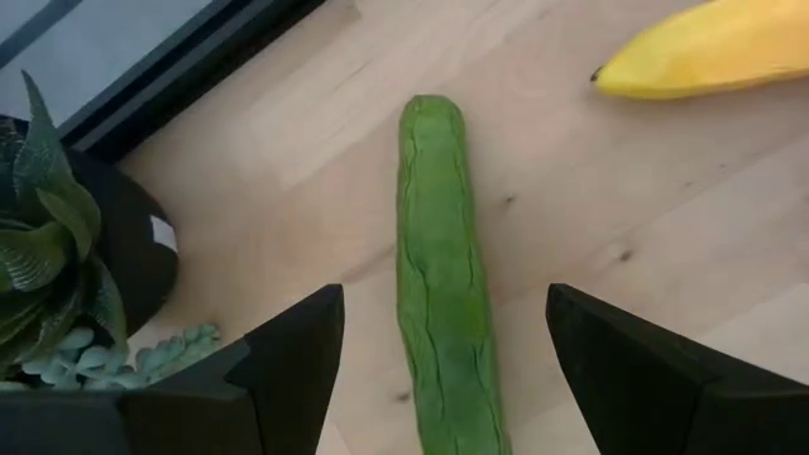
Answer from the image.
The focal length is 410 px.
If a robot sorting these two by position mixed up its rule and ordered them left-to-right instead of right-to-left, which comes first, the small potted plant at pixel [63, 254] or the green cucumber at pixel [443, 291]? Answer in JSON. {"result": "the small potted plant"}
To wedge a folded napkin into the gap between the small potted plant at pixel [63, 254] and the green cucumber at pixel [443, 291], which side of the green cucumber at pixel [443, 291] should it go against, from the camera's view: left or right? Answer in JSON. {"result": "left"}
